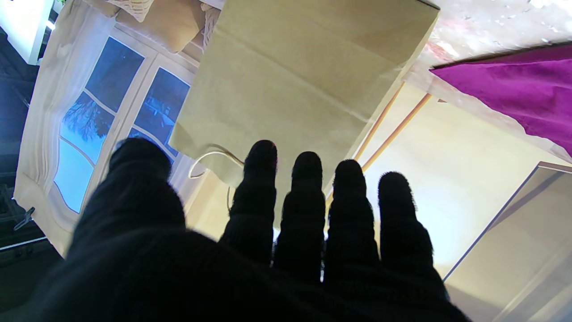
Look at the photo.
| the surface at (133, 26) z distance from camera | 866mm |
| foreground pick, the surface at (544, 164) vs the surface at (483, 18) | The surface at (483, 18) |
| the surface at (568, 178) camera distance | 468mm |
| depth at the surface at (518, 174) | 519mm |
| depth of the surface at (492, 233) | 533mm |
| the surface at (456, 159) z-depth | 568mm |
